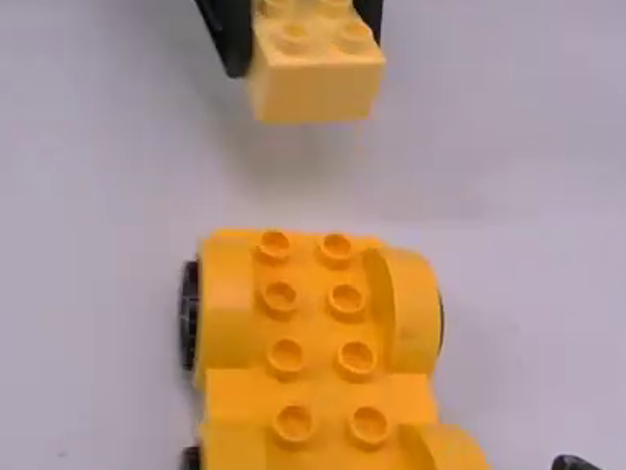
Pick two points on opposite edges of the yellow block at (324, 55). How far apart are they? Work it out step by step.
Actual size ~ 3.5 cm
Endpoints: (252, 55), (383, 55)
Size in the image = 383 - 252 = 131 px
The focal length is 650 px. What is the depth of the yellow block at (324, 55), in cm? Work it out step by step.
Distance from the camera = focal length * actual size / size in the image = 650 * 3.5 / 131 = 17.4 cm
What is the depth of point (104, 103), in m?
0.234
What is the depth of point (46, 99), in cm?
23.2
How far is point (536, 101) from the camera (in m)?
0.268
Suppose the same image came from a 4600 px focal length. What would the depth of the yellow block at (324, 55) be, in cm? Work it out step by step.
Distance from the camera = focal length * actual size / size in the image = 4600 * 3.5 / 131 = 122.9 cm
